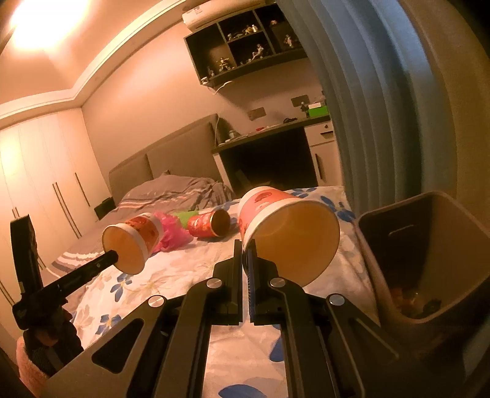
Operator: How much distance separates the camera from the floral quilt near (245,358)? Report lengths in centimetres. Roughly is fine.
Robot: 16 centimetres.
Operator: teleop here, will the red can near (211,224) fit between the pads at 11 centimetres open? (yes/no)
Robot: Yes.
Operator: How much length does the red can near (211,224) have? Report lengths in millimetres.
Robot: 98 millimetres.
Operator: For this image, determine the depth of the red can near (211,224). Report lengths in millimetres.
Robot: 380 millimetres.
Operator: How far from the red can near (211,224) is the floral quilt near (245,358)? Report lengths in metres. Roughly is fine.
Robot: 0.27 metres.
